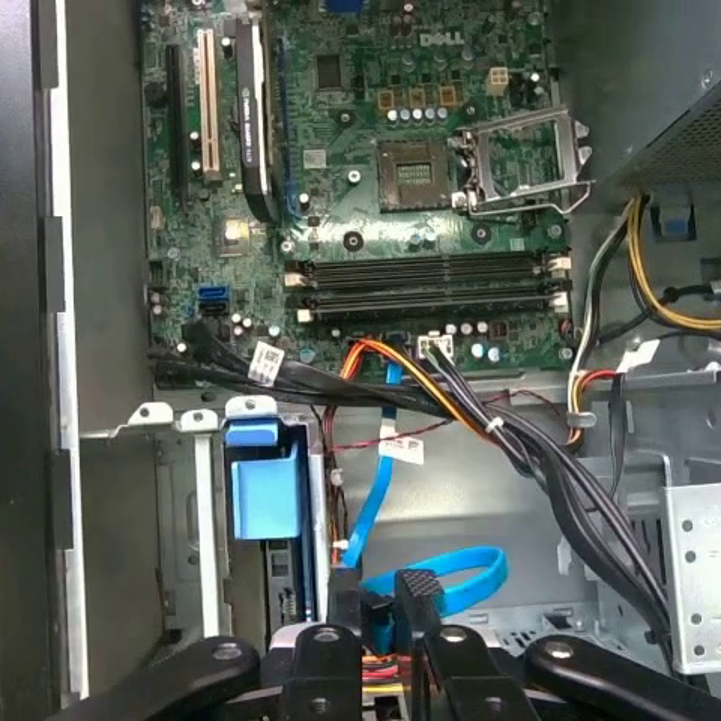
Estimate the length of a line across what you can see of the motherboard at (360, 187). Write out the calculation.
Real size ≈ 24.7 cm
Opposite edges: (146, 187), (580, 187)
Size in the image = 580 − 146 = 434 px
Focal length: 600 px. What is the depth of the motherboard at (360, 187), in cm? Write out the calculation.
Distance = focal length × real size ÷ size in the image = 600 × 24.7 ÷ 434 = 34.1 cm
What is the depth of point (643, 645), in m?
0.292
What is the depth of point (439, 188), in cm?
34.9
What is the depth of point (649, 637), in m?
0.228
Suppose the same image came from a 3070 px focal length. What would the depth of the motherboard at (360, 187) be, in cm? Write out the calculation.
Distance = focal length × real size ÷ size in the image = 3070 × 24.7 ÷ 434 = 174.7 cm
